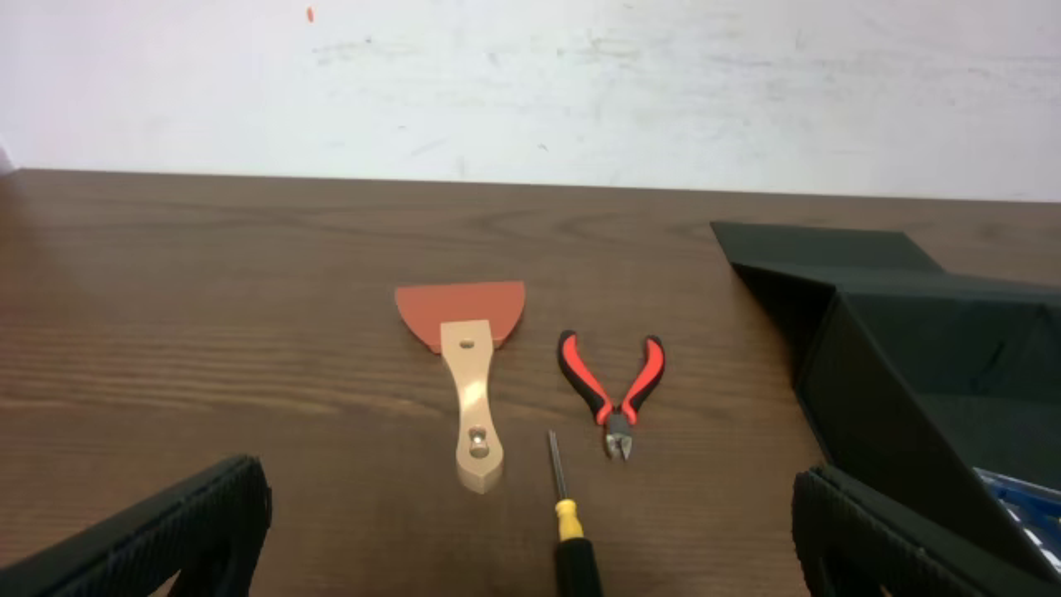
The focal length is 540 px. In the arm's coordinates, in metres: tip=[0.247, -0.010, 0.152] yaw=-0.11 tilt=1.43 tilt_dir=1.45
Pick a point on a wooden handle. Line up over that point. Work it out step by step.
Wooden handle: pixel (466, 334)
Where the gripper would land: below the picture
Offset right in the picture: about -0.039 m
Offset up in the picture: about 0.230 m
Picture right, in the arm's axes = (cos(yaw), sin(yaw)) = (cos(-0.11), sin(-0.11)) = (0.994, -0.110)
Picture up, in the arm's axes = (-sin(yaw), cos(yaw)) = (0.110, 0.994)
Move = offset right * picture right + offset up * picture up = -0.039 * (0.994, -0.110) + 0.230 * (0.110, 0.994) = (-0.013, 0.233) m
Goal = tip + move = (0.247, -0.010) + (-0.013, 0.233) = (0.234, 0.223) m
Distance to move = sqrt((-0.013)^2 + 0.233^2) = 0.233 m
Already lined up (within 0.02 m)? 0.233 >= 0.02, so no
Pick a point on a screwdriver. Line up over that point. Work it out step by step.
Screwdriver: pixel (576, 563)
Where the gripper would land: below the picture
Offset right in the picture: about 0.025 m
Offset up in the picture: about 0.073 m
Picture right, in the arm's axes = (cos(yaw), sin(yaw)) = (cos(-0.11), sin(-0.11)) = (0.994, -0.110)
Picture up, in the arm's axes = (-sin(yaw), cos(yaw)) = (0.110, 0.994)
Move = offset right * picture right + offset up * picture up = 0.025 * (0.994, -0.110) + 0.073 * (0.110, 0.994) = (0.033, 0.070) m
Goal = tip + move = (0.247, -0.010) + (0.033, 0.070) = (0.280, 0.060) m
Distance to move = sqrt(0.033^2 + 0.070^2) = 0.077 m
Already lined up (within 0.02 m)? 0.077 >= 0.02, so no
